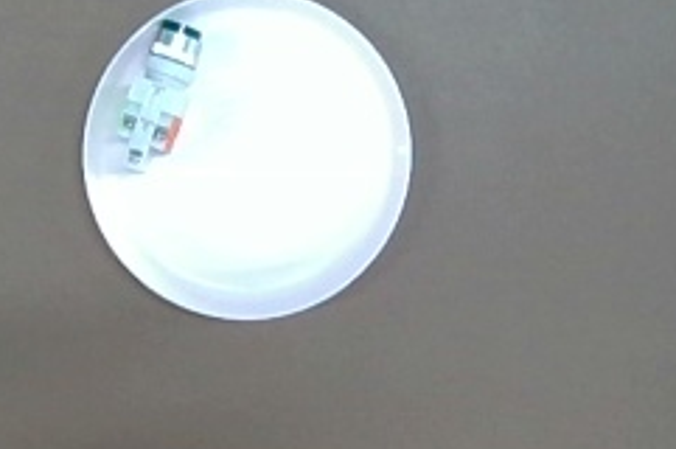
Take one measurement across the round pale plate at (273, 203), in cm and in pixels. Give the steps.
True span ≈ 18.5 cm
Edges: (82, 154), (410, 154)
Span in pixels = 410 - 82 = 328 px
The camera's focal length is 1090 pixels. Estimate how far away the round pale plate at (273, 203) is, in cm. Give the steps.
Distance from the camera = focal length × true span / span in pixels = 1090 × 18.5 / 328 = 61.5 cm
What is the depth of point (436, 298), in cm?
63.4
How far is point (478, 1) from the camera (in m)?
0.605
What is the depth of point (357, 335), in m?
0.639
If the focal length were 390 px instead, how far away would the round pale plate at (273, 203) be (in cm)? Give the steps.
Distance from the camera = focal length × true span / span in pixels = 390 × 18.5 / 328 = 22.0 cm
